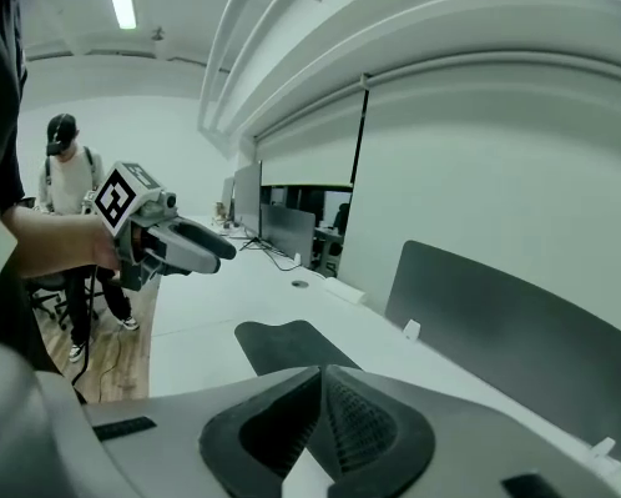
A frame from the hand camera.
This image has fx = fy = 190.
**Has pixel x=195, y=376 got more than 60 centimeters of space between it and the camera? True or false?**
False.

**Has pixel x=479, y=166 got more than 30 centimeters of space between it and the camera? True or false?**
True.

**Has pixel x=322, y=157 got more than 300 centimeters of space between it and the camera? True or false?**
False.

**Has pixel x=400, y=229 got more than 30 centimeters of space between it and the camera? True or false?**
True.

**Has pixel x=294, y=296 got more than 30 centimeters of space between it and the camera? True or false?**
True.

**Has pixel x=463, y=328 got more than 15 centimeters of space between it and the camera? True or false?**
True.

